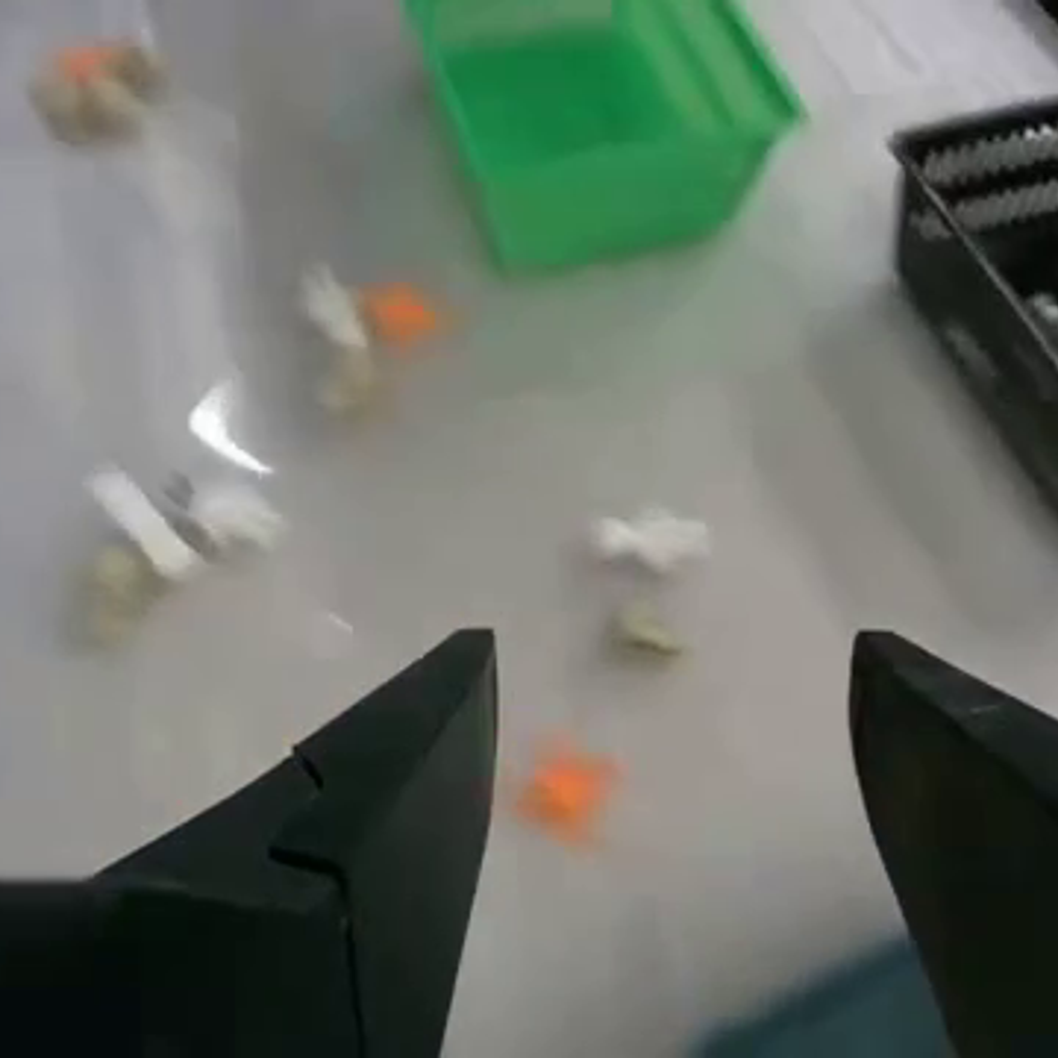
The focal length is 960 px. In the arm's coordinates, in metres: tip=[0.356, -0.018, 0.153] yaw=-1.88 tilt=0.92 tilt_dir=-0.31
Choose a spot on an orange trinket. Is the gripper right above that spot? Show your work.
Orange trinket: pixel (565, 792)
Spot straight below the gripper: (646, 924)
Error right in the picture ≈ -0.021 m
Error up in the picture ≈ 0.033 m
Picture right, in the arm's axes = (cos(yaw), sin(yaw)) = (cos(-1.88), sin(-1.88)) = (-0.304, -0.953)
Picture up, in the arm's axes = (-sin(yaw), cos(yaw)) = (0.953, -0.304)
Move = error right × picture right + error up × picture up = -0.021 × (-0.304, -0.953) + 0.033 × (0.953, -0.304) = (0.038, 0.010) m
Goal = tip + move = (0.356, -0.018) + (0.038, 0.010) = (0.394, -0.008) m
Distance to move = √(0.038² + 0.010²) = 0.039 m
Lined up (within 0.02 m)? 0.039 ≥ 0.02, so no
